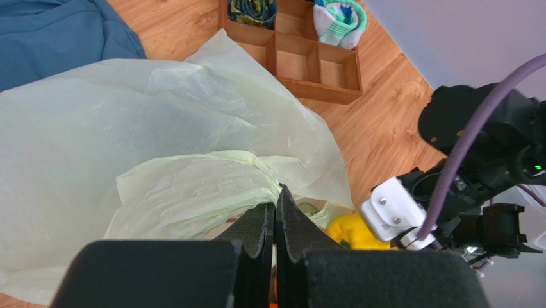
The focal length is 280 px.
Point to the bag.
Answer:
[128, 128]

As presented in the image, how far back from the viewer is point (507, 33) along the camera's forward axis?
547 millimetres

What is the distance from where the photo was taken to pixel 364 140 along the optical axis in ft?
1.809

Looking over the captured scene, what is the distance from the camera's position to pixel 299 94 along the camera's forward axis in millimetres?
504

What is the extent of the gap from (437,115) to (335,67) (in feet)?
1.180

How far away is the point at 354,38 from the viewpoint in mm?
505

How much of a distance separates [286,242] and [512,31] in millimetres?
708

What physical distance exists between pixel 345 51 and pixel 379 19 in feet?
0.745

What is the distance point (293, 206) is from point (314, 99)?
0.440 meters

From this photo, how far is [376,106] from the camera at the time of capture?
584 millimetres

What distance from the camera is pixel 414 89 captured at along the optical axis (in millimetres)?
643

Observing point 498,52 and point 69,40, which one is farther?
point 498,52

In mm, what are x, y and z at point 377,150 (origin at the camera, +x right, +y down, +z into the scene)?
(202, -12, 558)

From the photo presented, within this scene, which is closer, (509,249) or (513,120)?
(513,120)

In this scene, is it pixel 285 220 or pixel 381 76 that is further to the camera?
pixel 381 76

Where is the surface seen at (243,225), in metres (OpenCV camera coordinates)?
(-0.011, 0.023, 0.091)

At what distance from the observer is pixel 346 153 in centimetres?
52.5

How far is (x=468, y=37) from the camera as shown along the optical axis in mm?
591
